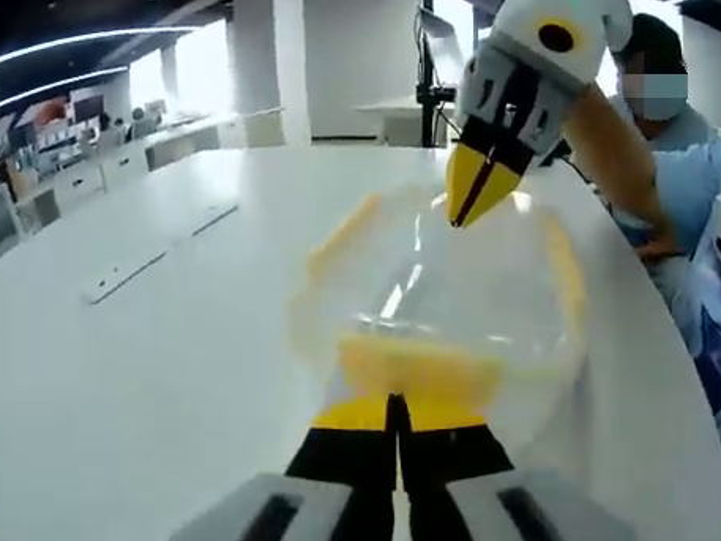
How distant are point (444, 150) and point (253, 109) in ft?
13.492

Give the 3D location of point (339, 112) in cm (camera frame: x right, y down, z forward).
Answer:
(-34.1, -233.4, 457.6)

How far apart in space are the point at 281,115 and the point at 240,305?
419.9cm

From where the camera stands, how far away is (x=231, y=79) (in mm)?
4238

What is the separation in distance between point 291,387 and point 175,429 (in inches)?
3.38

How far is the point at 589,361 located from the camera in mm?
188

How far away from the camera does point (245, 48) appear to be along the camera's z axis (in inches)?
139.60

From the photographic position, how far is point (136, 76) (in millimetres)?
4743

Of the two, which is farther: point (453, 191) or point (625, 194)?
point (625, 194)

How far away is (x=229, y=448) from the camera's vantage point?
6.50 inches

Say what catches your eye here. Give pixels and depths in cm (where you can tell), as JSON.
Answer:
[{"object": "white table", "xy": [112, 380]}, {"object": "box", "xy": [429, 311], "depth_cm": 24.9}]

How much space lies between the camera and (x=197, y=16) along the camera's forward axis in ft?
12.766

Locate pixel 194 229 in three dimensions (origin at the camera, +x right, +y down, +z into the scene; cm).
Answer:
(-24.5, -5.5, 44.6)

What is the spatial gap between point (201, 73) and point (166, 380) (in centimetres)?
591.2

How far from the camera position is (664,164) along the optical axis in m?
0.250

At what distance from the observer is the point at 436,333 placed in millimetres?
231

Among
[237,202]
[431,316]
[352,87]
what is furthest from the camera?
[352,87]

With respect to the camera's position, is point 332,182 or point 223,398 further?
point 332,182
